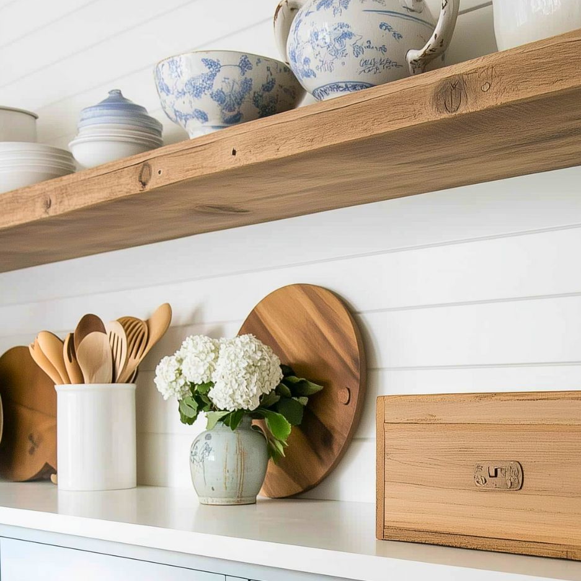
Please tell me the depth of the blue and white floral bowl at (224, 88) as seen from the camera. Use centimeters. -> 197
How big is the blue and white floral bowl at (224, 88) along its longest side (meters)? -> 0.20
